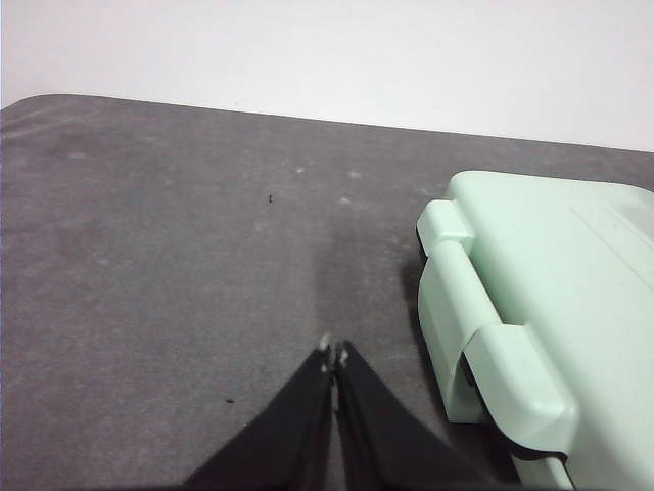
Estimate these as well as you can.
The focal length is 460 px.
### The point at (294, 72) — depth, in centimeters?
65 cm

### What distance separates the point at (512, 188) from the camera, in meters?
0.32 m

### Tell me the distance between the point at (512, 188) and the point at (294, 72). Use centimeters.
43 cm

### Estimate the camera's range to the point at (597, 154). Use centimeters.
70 cm

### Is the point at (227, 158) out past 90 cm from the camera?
Nope

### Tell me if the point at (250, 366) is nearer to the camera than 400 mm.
Yep

